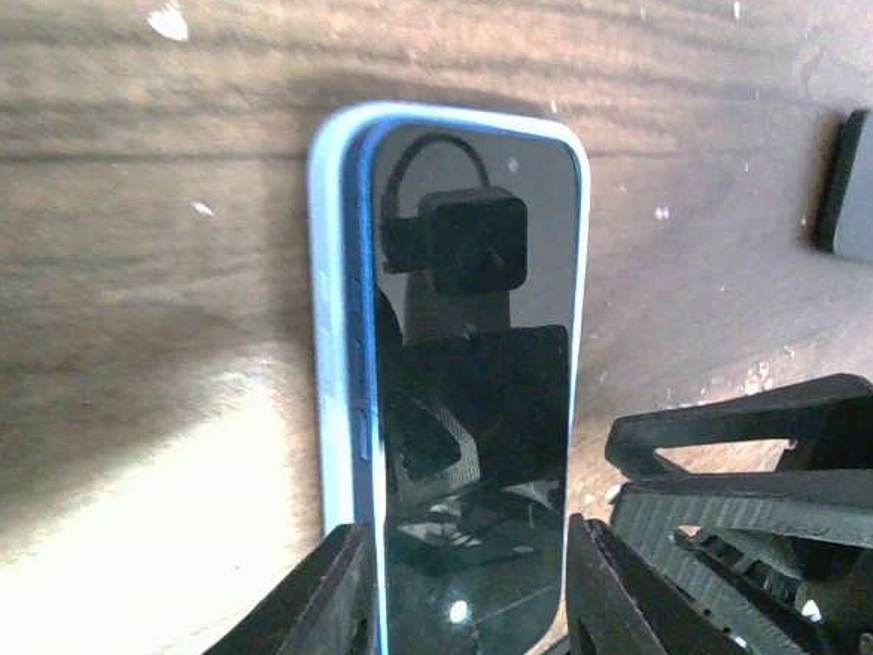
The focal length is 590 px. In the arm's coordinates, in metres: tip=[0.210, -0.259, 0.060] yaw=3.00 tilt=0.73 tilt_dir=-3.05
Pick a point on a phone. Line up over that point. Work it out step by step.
Phone: pixel (450, 212)
Going straight down, the gripper lands at: (342, 464)
Offset right in the picture ~ 0.026 m
Offset up in the picture ~ 0.052 m
Picture right, in the arm's axes = (cos(yaw), sin(yaw)) = (cos(3.00), sin(3.00)) = (-0.990, 0.141)
Picture up, in the arm's axes = (-sin(yaw), cos(yaw)) = (-0.141, -0.990)
Move = offset right * picture right + offset up * picture up = 0.026 * (-0.990, 0.141) + 0.052 * (-0.141, -0.990) = (-0.033, -0.048) m
Target = tip + move = (0.210, -0.259) + (-0.033, -0.048) = (0.177, -0.307) m
Distance to move = sqrt((-0.033)**2 + (-0.048)**2) = 0.058 m
Lined up before moving (within 0.02 m)? 0.058 >= 0.02, so no
